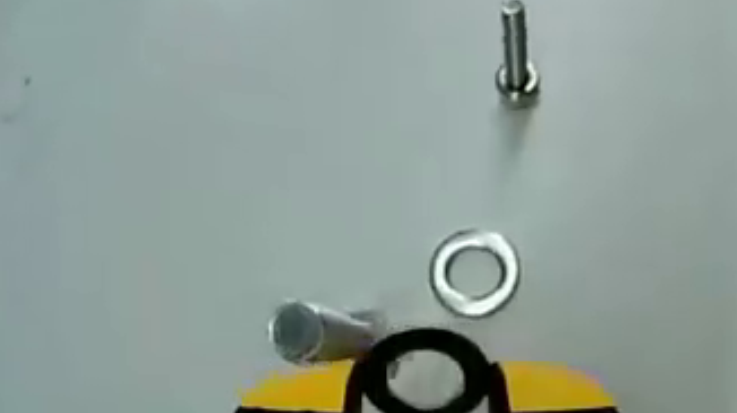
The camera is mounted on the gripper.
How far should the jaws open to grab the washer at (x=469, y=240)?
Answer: around 3.7cm
